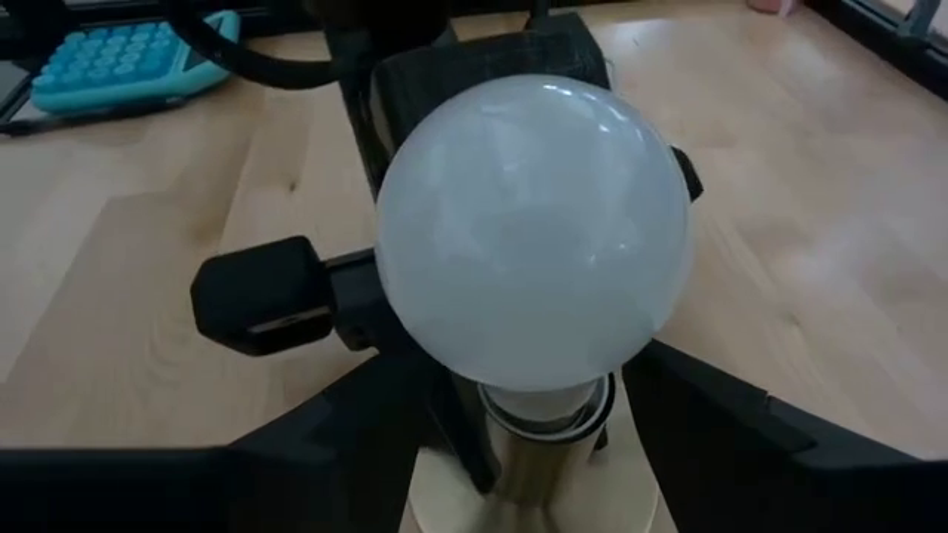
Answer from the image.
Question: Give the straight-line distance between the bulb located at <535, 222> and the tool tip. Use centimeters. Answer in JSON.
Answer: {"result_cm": 4.7}

